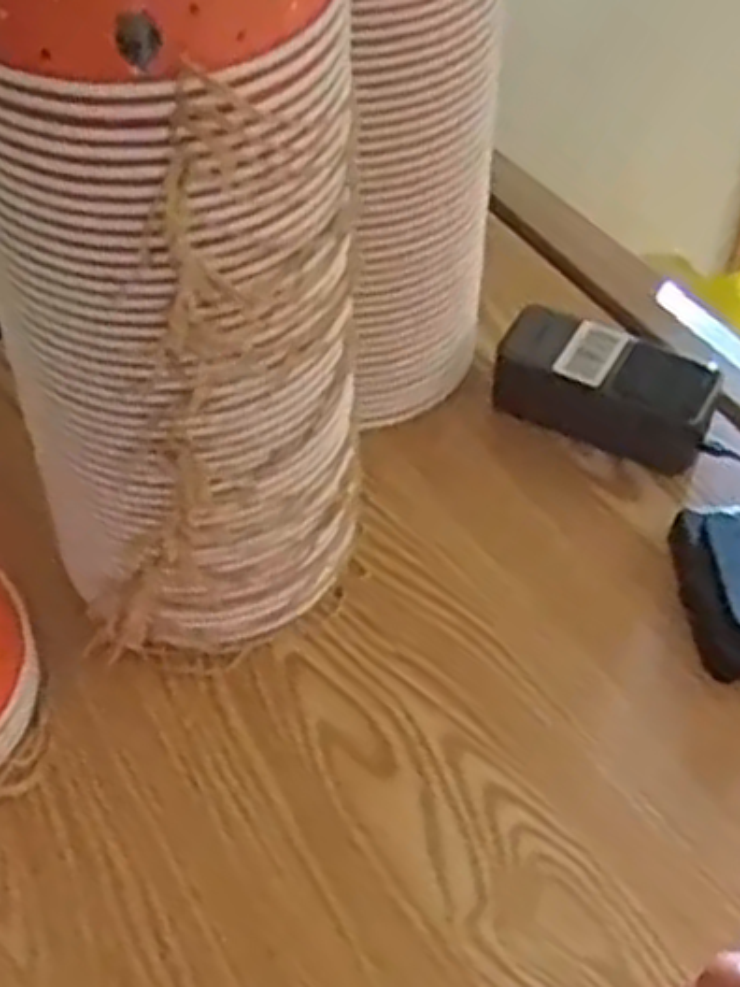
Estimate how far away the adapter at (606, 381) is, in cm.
81.5
